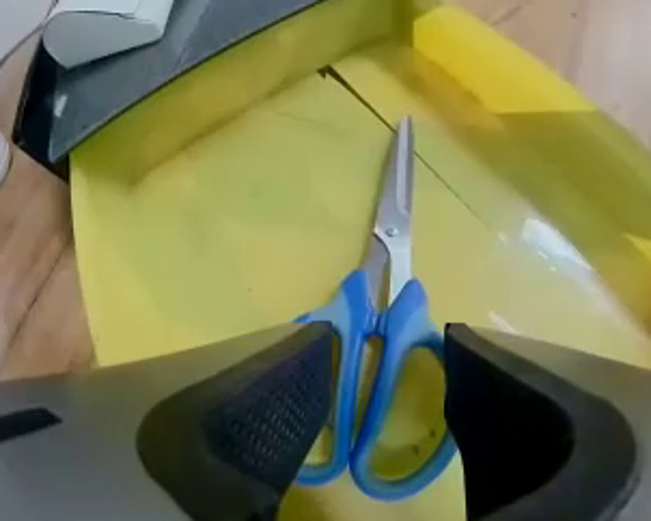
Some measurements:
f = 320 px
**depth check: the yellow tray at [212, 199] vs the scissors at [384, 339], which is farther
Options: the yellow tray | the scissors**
the yellow tray

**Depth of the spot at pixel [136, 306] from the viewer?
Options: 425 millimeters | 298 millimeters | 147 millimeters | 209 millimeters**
147 millimeters

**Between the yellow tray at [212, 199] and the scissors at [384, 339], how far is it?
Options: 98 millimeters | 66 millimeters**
98 millimeters

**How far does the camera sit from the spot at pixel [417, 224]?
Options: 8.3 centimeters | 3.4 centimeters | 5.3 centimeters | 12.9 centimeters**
12.9 centimeters

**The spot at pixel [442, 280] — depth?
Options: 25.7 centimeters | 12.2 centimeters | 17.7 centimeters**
12.2 centimeters

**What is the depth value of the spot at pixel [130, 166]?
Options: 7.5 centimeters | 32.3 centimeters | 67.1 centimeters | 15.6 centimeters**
15.6 centimeters

